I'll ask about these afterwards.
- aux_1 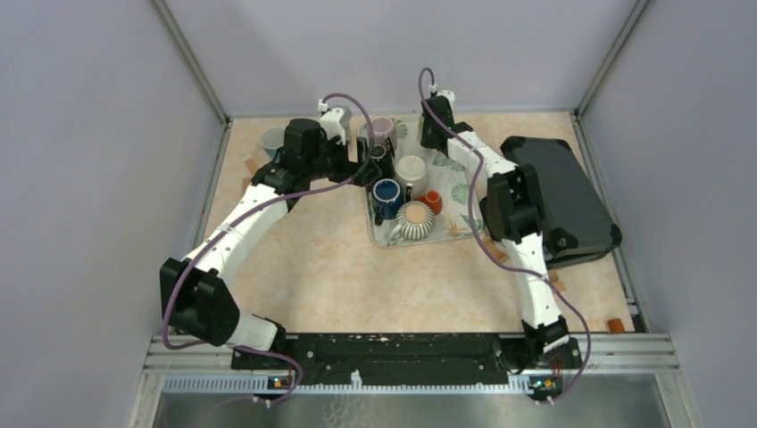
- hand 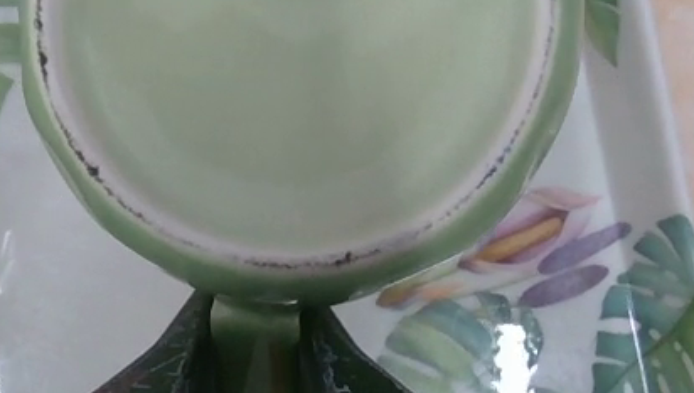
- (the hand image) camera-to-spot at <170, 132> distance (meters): 0.094
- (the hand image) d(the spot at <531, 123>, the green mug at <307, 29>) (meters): 0.032
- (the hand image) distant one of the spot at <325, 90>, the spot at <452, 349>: spot at <452, 349>
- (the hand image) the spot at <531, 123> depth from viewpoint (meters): 0.097
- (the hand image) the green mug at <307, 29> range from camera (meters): 0.094
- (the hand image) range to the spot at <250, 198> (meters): 0.095
